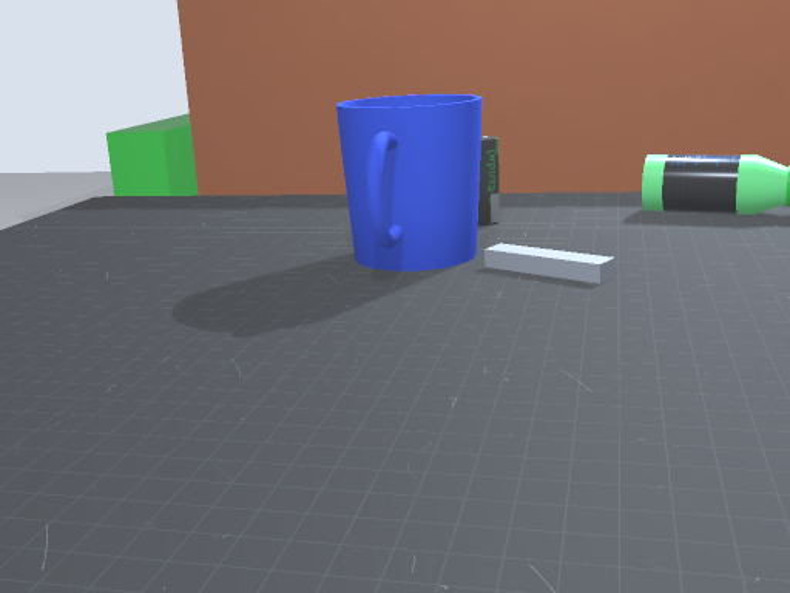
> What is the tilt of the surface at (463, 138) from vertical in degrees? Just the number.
3
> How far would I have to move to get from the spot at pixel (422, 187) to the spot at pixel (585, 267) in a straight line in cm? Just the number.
11
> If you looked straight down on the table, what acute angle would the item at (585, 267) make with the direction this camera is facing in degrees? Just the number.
50
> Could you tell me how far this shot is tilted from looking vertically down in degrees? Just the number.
74
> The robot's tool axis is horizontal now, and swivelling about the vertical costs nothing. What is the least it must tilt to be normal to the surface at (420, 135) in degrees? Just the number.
3
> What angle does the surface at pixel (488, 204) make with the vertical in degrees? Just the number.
0
